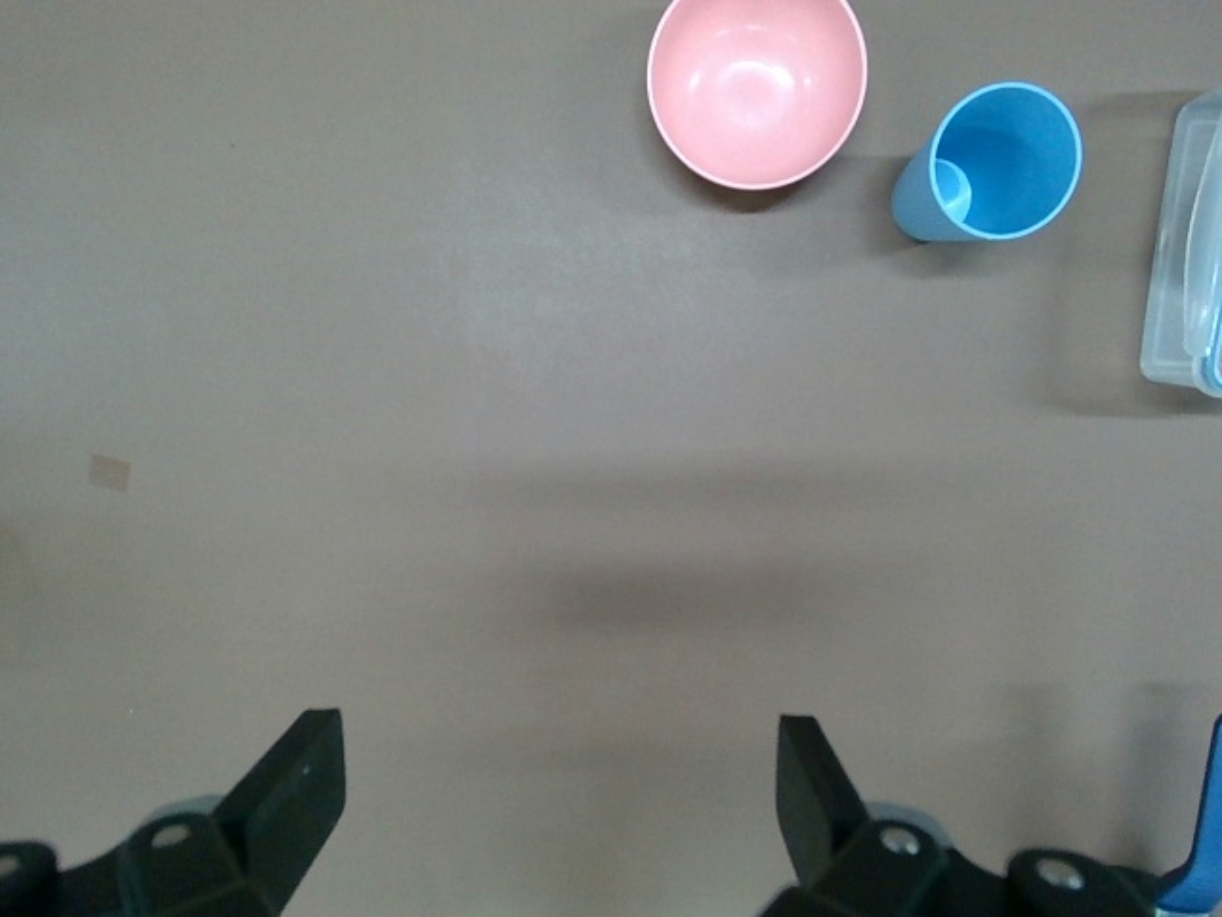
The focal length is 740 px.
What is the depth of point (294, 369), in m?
0.54
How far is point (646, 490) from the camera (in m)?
0.55
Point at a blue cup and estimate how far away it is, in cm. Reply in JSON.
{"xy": [995, 172], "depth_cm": 47.3}
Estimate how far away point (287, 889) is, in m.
0.12
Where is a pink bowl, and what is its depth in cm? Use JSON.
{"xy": [757, 81], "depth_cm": 48.8}
